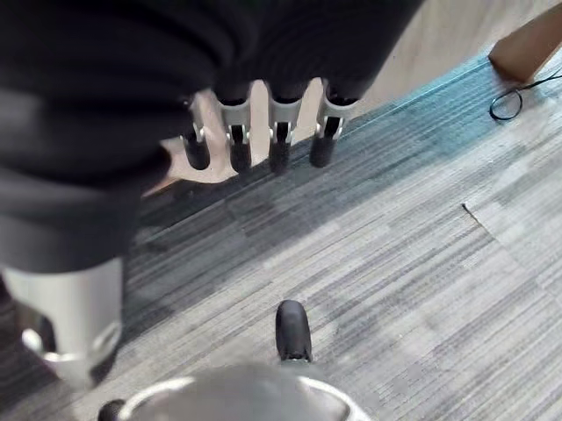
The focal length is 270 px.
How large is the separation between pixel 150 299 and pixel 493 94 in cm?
106.0

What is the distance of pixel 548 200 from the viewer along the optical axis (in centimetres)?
65.5

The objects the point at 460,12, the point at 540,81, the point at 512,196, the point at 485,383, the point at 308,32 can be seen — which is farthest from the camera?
the point at 540,81

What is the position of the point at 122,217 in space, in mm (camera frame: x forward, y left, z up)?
(65, 36, 2)

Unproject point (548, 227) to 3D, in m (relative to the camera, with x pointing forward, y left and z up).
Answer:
(0.628, -0.627, -0.003)

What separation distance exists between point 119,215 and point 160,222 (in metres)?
0.656

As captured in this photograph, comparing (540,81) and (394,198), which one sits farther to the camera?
(540,81)

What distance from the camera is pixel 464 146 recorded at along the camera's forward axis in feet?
2.362

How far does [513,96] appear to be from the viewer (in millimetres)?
777

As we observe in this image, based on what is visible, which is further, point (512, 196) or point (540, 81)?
point (540, 81)

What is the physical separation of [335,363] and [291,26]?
0.581 m

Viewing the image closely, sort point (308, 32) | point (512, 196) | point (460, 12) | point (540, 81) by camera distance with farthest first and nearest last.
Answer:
point (540, 81), point (512, 196), point (460, 12), point (308, 32)

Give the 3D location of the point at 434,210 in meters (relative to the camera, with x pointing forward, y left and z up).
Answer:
(0.654, -0.377, 0.038)

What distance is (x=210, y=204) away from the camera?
0.686 metres

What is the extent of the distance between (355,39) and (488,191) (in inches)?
30.61

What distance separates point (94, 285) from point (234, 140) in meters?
0.126

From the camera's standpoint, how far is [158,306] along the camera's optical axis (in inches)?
23.43

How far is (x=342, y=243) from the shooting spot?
24.87 inches

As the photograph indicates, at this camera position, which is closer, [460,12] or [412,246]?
[460,12]

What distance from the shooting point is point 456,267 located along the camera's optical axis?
0.600m

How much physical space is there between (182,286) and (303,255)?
0.279 metres

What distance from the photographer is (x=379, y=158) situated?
71.7 cm

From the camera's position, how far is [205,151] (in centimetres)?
17.5
